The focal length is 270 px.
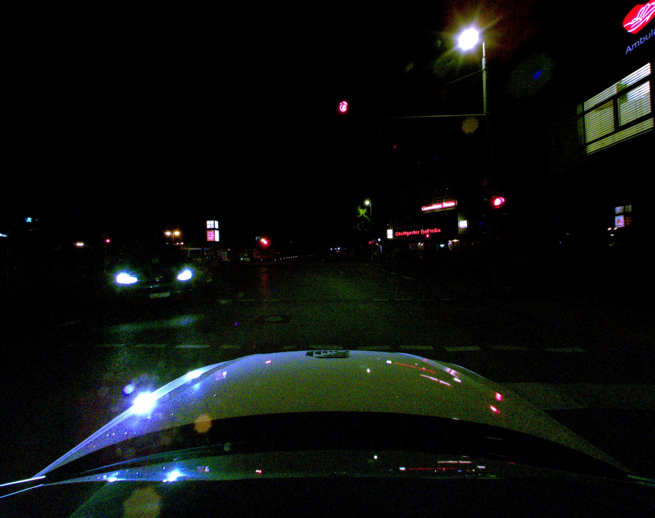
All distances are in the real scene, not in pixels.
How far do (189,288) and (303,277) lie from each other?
8.12 m

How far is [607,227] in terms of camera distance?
13790 millimetres

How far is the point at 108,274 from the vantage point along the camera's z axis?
71.6 ft

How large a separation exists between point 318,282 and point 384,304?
5.78 m

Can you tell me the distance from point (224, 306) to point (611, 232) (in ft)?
60.6

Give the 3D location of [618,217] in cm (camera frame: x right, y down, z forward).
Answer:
(1451, -206, 1348)

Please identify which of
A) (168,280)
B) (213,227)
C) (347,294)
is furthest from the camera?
(213,227)

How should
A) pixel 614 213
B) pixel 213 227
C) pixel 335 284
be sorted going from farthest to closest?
1. pixel 213 227
2. pixel 614 213
3. pixel 335 284

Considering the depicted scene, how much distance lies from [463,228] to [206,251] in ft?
157

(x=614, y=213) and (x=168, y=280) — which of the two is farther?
(x=614, y=213)

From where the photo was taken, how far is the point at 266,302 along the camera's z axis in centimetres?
812

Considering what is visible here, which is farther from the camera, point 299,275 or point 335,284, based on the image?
point 299,275

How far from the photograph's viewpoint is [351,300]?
8.05m

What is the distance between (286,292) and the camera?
32.9 feet

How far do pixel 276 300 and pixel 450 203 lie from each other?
1226 inches

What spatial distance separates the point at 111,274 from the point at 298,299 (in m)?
21.3

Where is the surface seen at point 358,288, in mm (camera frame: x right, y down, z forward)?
(1224, 1157, 10764)

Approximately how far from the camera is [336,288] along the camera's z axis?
1074cm

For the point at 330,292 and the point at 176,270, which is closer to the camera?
the point at 176,270

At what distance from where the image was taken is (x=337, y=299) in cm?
838

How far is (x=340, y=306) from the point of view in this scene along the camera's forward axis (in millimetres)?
7340

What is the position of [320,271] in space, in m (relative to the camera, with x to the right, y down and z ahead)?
(-0.49, 0.92, 21.06)

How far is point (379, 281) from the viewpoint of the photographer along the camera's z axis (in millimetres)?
13135
